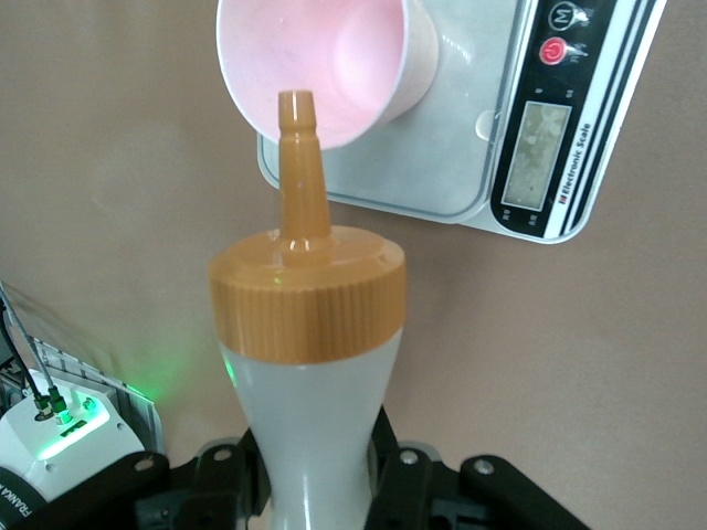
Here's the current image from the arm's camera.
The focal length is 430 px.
How far is the pink cup located at (326, 61) from the squeeze bottle located at (309, 366) in millimetres? Answer in a sentence.
=> A straight line from the pink cup located at (326, 61) to the squeeze bottle located at (309, 366) would be 177 mm long.
Find the distance between the spot at pixel (35, 369) and the camera. [millimetres] Answer in a sentence.
=> The camera sees the spot at pixel (35, 369) at a depth of 598 mm.
Looking at this photo, what's the depth of the spot at pixel (229, 315) in millimetres? Answer in a sentence.
=> The spot at pixel (229, 315) is at a depth of 90 mm.
Has the squeeze bottle located at (309, 366) got more than 50 mm of space between it and the camera?
=> Yep
The spot at pixel (35, 369) and the spot at pixel (371, 113): distance in millimetres? Answer in a sentence.
=> The segment joining the spot at pixel (35, 369) and the spot at pixel (371, 113) has a length of 635 mm.
Distance of the pink cup located at (326, 61) from the lens in millimetres? Answer in a sentence.
=> The pink cup located at (326, 61) appears at a camera distance of 214 mm.
Distance of the spot at pixel (503, 34) from the lens in millimetres? Answer in a sentence.
=> The distance from the camera to the spot at pixel (503, 34) is 197 mm.
Camera-to-spot at pixel (371, 113) range in millimetres? Answer in a sentence.
=> The camera sees the spot at pixel (371, 113) at a depth of 225 mm.
